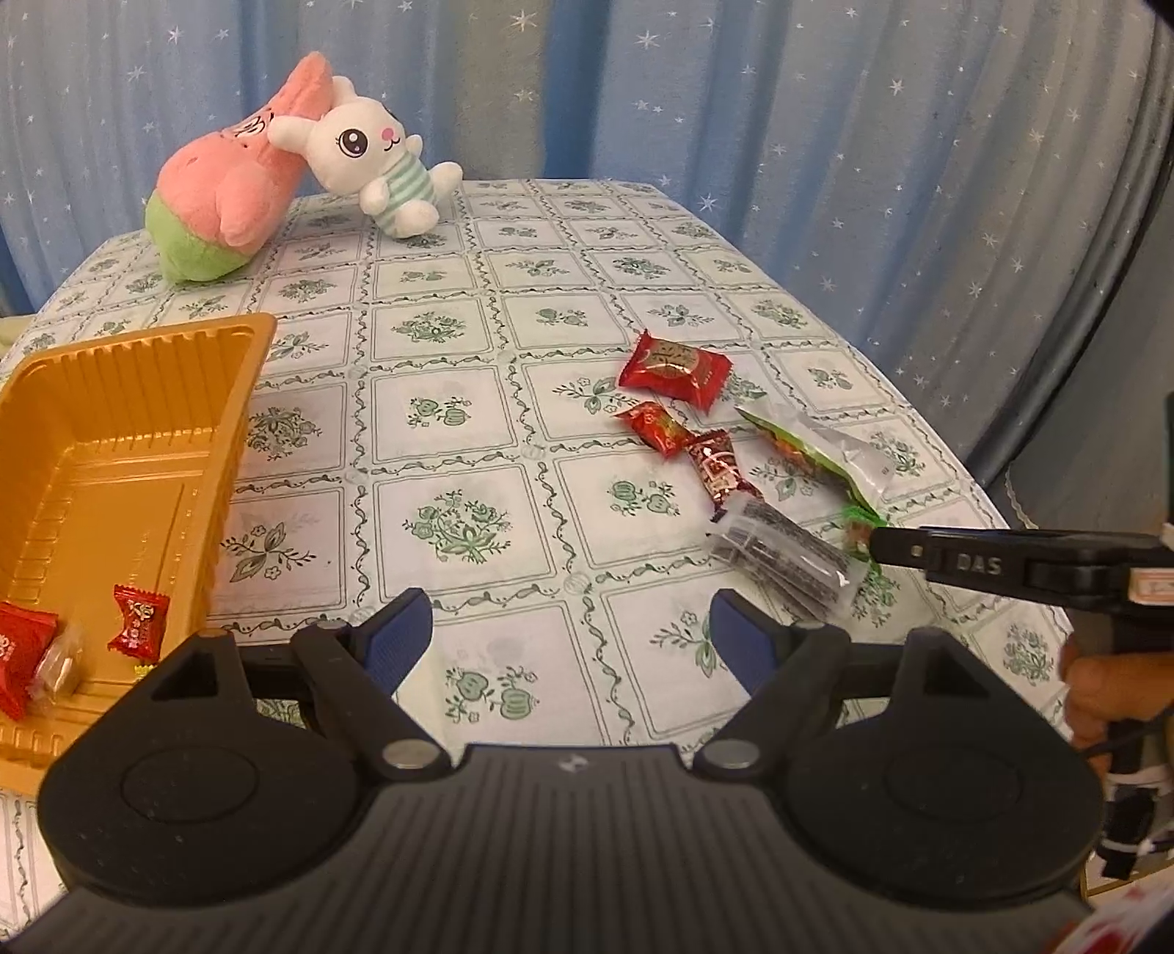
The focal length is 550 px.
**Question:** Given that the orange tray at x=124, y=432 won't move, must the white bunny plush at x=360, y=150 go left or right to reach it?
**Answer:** left

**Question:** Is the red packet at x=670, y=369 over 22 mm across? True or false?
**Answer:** True

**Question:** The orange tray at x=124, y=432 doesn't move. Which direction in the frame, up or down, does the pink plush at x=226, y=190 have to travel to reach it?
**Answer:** down

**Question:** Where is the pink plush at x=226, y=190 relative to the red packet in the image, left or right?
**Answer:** left

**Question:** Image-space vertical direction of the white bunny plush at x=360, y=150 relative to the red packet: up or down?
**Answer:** up

